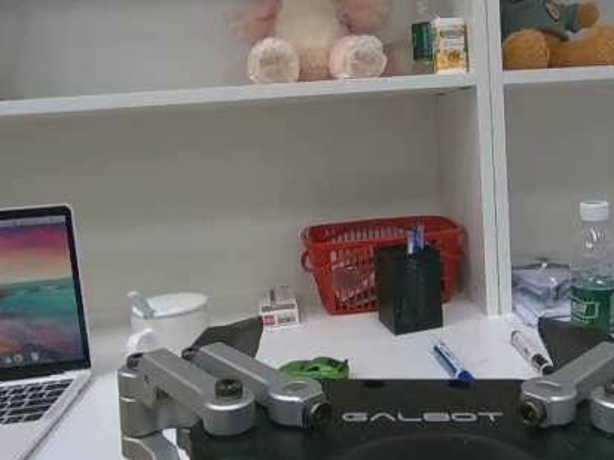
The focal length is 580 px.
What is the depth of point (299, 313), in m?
0.914
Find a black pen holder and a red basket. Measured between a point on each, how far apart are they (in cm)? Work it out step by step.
Black pen holder: pixel (408, 279), depth: about 78.4 cm
Red basket: pixel (339, 249), depth: about 85.6 cm
Gap across the image: about 10.2 cm
Depth gap = 85.6 - 78.4 = 7.2 cm
Straight-line distance = sqrt(gap across the image^2 + depth gap^2) = sqrt(10.2^2 + 7.2^2) = 12.5 cm
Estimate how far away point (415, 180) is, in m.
1.050
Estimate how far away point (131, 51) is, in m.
0.960
